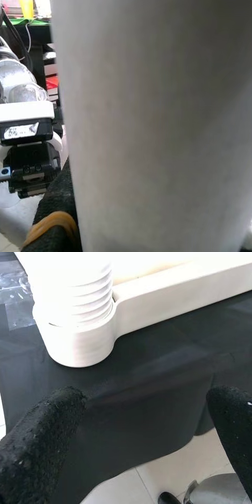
how much behind the point at (60, 201) is the point at (46, 145)
Give it in mm. Tell me briefly.
Answer:
119 mm more distance.
Tell me the distance between the camera and the point at (63, 192). Give it in mm. Tell me briefly.
Answer:
That's 67 mm.
camera to the leg at (169, 126) distance pls
Give it in mm. Tell me briefly.
Answer:
Maybe 47 mm.
what depth is the point at (39, 234) at
Give it in mm. Tell me briefly.
Answer:
61 mm from the camera.
Depth-wise, the point at (11, 72) or the point at (74, 155): which comes first? Tell me briefly.
Answer:
The point at (74, 155), by the look of it.
Report the depth value at the point at (177, 25). Give it in mm. Tell me briefly.
Answer:
That's 41 mm.
